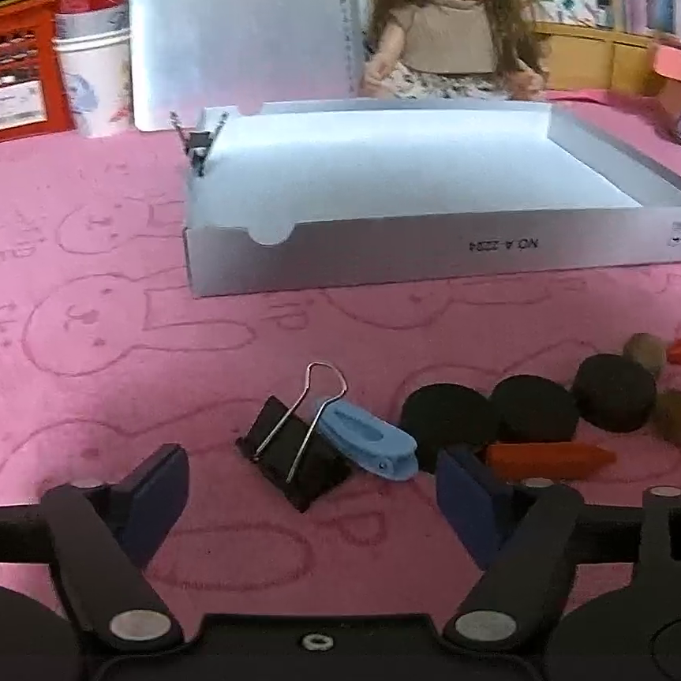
Operator: What is the real-world size of the blue clip near (379, 447) at its longest?
Robot: I'd say 3.5 cm.
Operator: Measure the width of the blue clip near (379, 447) from the image.
Robot: The blue clip near (379, 447): about 1.6 cm.
Operator: closer to camera: the black binder clip near (291, 454) or the grey cardboard tray near (309, 194)?
Robot: The black binder clip.
Operator: Compute the depth of the blue clip near (379, 447) in camera coordinates.
Robot: Roughly 17.5 cm from the viewpoint.
